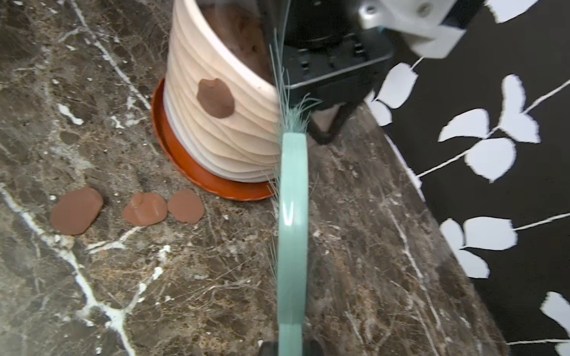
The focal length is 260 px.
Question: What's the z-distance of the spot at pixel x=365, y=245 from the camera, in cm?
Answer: approximately 43.6 cm

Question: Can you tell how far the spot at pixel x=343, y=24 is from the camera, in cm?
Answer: approximately 15.3 cm

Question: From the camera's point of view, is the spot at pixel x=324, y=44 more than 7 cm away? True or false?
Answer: true

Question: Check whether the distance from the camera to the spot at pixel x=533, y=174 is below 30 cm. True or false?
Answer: false

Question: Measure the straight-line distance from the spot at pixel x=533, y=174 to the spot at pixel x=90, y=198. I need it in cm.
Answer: approximately 68.2 cm

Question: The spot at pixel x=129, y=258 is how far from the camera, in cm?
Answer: approximately 26.4 cm

